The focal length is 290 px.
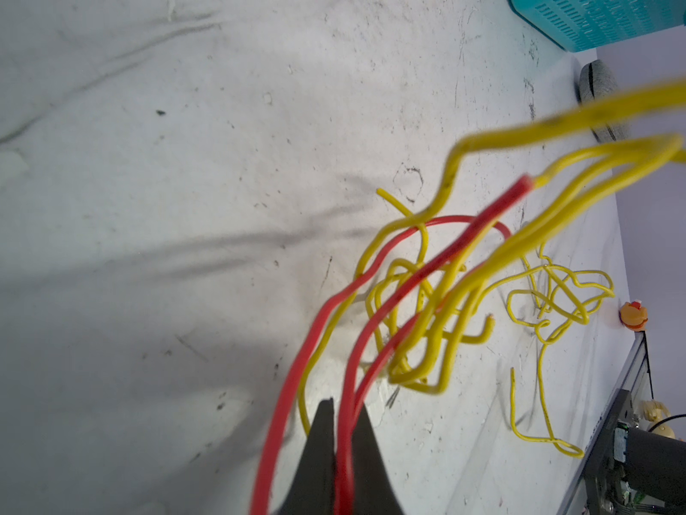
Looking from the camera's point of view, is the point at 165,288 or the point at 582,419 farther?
the point at 582,419

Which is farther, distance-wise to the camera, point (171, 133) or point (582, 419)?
point (582, 419)

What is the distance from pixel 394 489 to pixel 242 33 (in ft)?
0.625

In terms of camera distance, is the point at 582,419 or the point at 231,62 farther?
the point at 582,419

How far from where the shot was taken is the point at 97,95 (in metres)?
0.079

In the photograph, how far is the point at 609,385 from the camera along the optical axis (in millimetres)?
381

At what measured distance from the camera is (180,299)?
0.288ft

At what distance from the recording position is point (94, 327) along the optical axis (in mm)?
76

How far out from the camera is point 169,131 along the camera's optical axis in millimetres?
89

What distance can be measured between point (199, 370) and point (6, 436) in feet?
0.132

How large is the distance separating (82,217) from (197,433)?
6.6cm

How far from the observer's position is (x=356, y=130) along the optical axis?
136 mm

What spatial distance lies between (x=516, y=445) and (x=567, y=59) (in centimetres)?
43.1

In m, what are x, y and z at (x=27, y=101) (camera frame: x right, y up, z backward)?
(-0.078, 0.036, -0.071)

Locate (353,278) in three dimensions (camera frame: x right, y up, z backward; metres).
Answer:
(0.005, -0.008, -0.129)

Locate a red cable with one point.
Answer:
(504,201)

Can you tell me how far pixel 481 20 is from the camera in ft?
0.742

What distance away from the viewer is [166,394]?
0.085m
